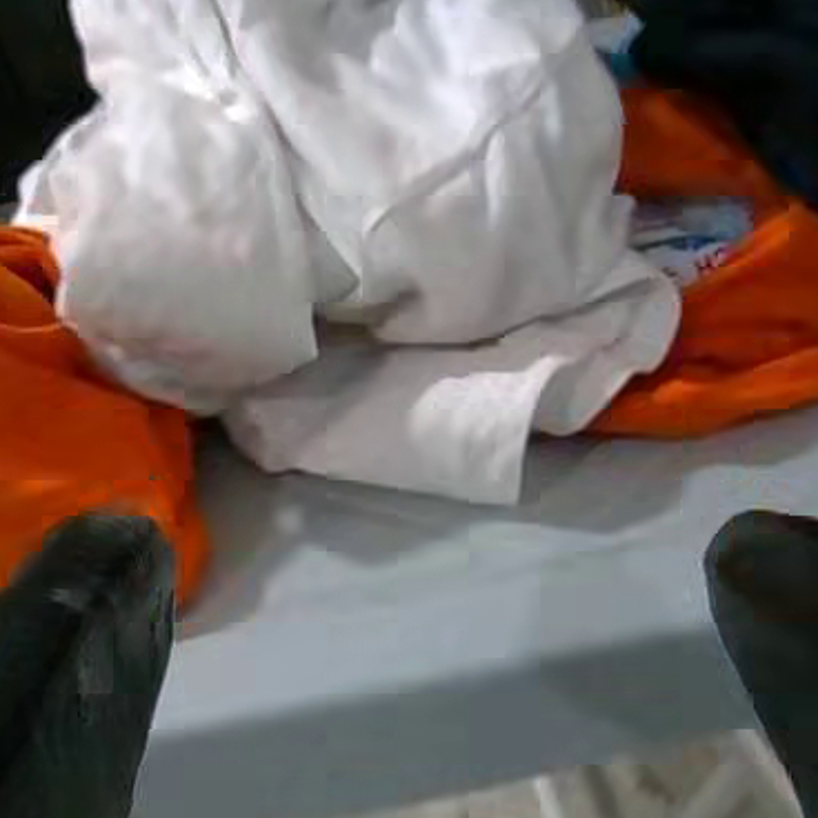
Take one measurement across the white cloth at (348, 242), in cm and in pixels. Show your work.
Physical span ≈ 13.5 cm
Edge pixels: (56, 242), (623, 242)
Span in the image = 623 − 56 = 567 px
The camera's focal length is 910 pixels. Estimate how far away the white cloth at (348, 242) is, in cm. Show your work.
Depth = focal length × physical span ÷ span in the image = 910 × 13.5 ÷ 567 = 21.7 cm
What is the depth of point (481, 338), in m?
0.235
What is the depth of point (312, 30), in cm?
23.6
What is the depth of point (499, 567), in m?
0.196
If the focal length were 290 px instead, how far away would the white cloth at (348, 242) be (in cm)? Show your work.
Depth = focal length × physical span ÷ span in the image = 290 × 13.5 ÷ 567 = 6.9 cm
